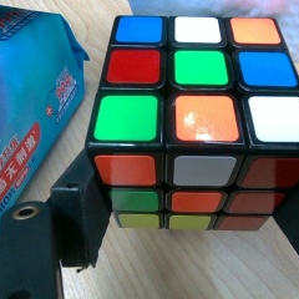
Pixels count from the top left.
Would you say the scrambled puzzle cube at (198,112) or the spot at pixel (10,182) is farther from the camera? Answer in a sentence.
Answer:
Between the scrambled puzzle cube at (198,112) and the spot at pixel (10,182), the greater distance from the camera belongs to the spot at pixel (10,182).
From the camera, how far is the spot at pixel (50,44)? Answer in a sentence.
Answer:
The range from the camera to the spot at pixel (50,44) is 16.5 centimetres.
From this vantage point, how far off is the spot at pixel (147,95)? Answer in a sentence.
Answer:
The spot at pixel (147,95) appears at a camera distance of 6.7 centimetres.
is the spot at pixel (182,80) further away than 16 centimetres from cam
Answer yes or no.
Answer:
no
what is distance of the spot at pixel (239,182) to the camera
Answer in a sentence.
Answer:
Relative to the camera, the spot at pixel (239,182) sits at a depth of 6.7 centimetres.
